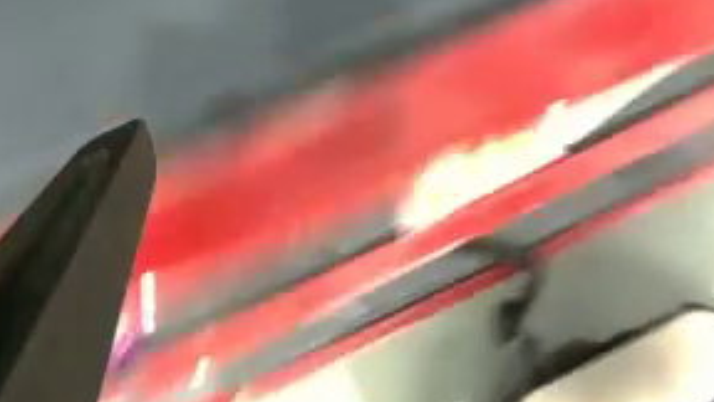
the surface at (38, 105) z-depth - 19.9 cm.
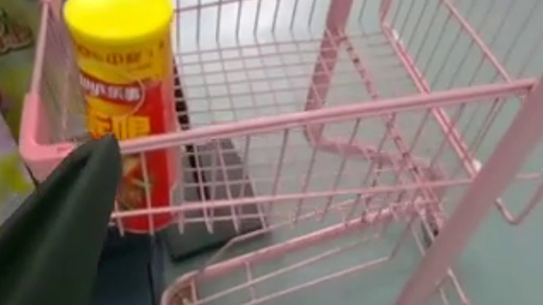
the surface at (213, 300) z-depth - 108.4 cm.
